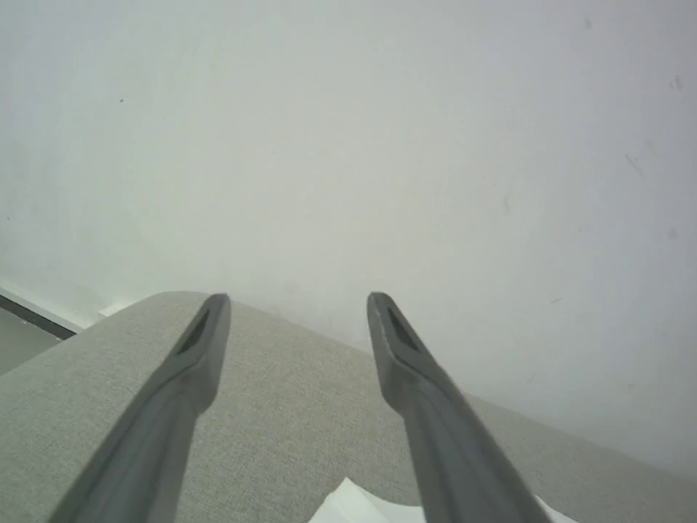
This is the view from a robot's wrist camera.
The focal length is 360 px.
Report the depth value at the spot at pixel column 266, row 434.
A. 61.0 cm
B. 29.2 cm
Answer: B. 29.2 cm
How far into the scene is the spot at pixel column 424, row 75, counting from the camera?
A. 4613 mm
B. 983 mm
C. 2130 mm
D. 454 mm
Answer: D. 454 mm
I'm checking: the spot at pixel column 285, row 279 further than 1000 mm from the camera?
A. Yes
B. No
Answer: B. No
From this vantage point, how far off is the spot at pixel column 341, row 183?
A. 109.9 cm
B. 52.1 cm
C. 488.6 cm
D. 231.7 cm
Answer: B. 52.1 cm
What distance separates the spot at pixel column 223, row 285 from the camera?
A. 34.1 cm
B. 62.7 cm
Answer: B. 62.7 cm
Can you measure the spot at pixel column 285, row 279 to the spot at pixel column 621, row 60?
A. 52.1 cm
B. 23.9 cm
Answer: A. 52.1 cm
